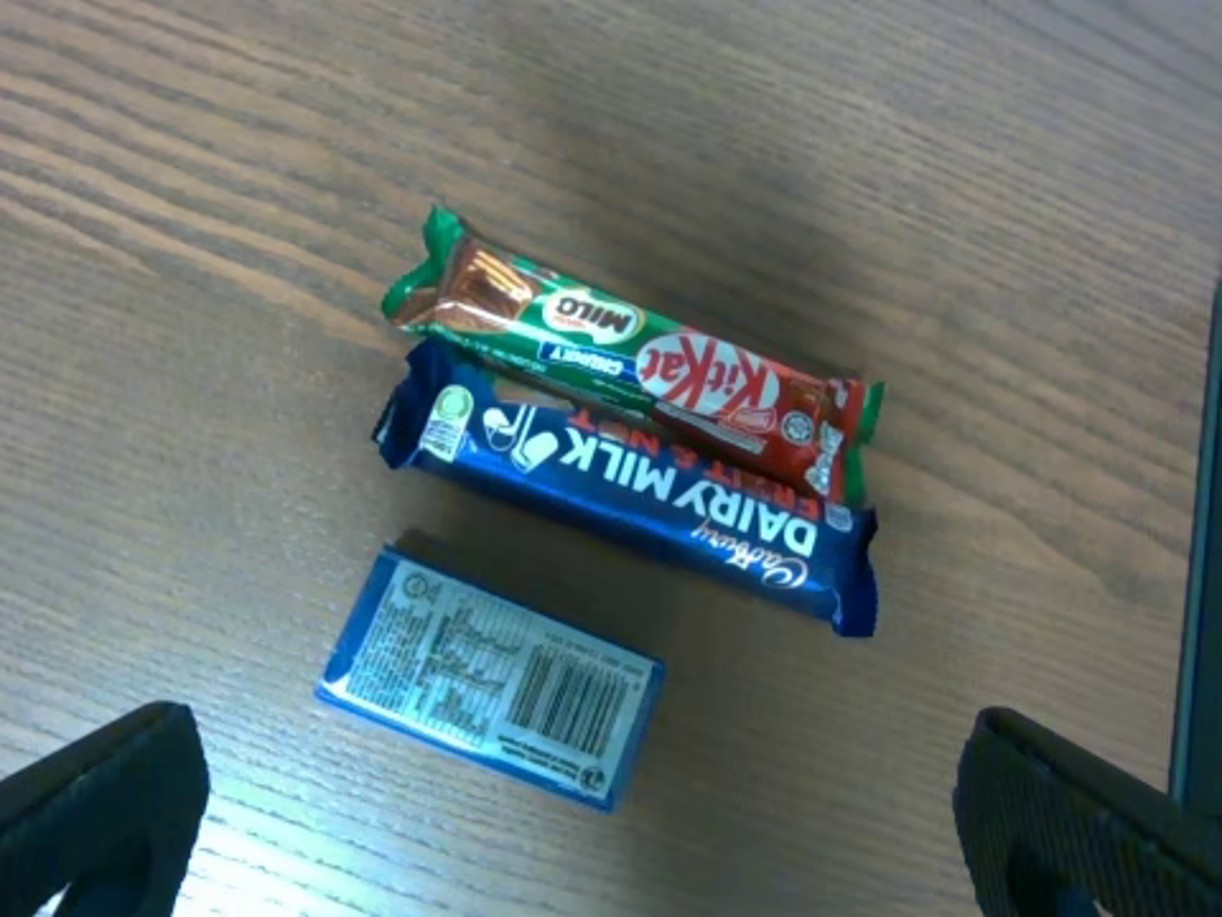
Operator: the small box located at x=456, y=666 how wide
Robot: 3.7 centimetres
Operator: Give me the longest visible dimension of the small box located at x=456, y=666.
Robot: 7.5 centimetres
